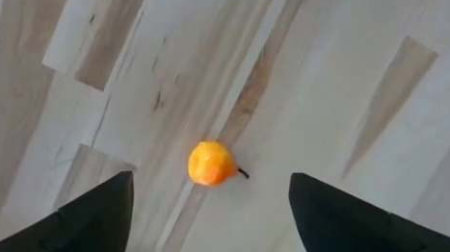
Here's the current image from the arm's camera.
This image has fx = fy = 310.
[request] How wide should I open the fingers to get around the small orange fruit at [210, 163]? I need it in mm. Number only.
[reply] 34
